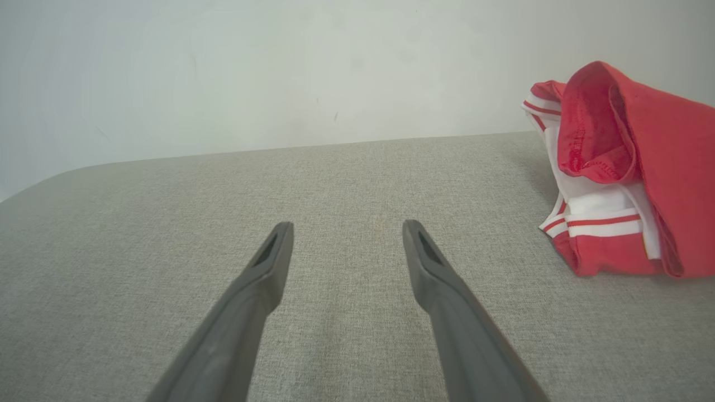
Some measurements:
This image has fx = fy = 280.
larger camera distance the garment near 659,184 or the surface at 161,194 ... The surface at 161,194
